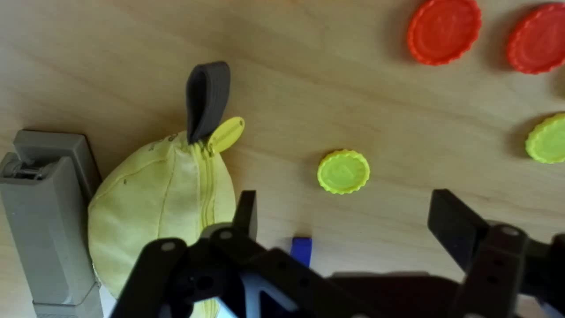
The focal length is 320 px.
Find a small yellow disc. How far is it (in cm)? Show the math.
Location: (344, 171)
Edge pixels: (317, 172), (370, 172)
Apparent size = 370 - 317 = 53 px
True size ≈ 3.2 cm
Distance = focal length × true size / apparent size = 320 × 3.2 / 53 = 19.3 cm
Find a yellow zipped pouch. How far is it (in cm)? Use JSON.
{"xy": [163, 194], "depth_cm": 17.1}
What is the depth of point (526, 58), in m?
0.154
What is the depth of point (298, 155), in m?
0.201
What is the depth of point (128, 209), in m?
0.182
